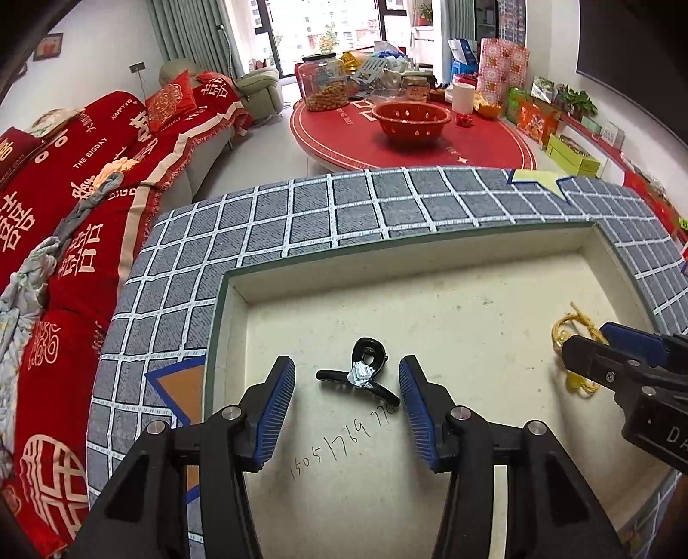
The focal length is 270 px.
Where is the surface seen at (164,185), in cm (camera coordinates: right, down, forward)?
(-68.2, -40.9, 75.9)

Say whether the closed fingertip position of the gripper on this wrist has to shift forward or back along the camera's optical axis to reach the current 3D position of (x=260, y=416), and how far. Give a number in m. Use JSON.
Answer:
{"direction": "back", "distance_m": 0.053}

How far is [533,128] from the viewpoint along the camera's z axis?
136.1cm

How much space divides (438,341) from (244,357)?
0.118 meters

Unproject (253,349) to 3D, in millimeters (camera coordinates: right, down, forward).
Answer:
(-59, 35, 157)

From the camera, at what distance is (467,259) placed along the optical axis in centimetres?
16.2

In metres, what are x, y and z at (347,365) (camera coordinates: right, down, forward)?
(0.000, 0.040, 0.144)

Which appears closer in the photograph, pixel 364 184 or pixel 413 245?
pixel 413 245

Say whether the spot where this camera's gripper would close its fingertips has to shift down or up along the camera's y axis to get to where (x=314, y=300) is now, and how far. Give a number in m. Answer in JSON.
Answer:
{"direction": "up", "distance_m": 0.031}

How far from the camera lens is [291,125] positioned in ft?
2.299

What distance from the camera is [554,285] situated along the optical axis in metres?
0.154

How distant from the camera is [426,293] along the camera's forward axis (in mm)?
163

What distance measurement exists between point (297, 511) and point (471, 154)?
648 millimetres

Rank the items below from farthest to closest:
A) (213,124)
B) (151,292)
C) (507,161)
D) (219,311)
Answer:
(213,124) → (507,161) → (151,292) → (219,311)

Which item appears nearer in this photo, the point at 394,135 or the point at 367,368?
the point at 367,368

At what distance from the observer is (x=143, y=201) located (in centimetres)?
68.0

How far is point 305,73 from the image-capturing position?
79.8cm

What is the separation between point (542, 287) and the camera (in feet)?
0.508

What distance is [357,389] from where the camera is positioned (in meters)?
0.136

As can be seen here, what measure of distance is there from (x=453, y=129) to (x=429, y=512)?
0.768 metres

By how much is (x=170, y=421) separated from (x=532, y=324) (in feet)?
0.813

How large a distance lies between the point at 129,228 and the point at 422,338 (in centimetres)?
90.9

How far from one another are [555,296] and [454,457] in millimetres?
154

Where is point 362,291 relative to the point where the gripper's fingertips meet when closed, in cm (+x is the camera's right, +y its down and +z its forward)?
(1.0, -3.7, 3.9)

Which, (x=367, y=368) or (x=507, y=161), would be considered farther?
(x=507, y=161)

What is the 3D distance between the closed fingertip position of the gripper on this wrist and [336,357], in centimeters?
1.8

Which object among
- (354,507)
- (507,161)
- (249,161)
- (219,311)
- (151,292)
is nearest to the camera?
(354,507)
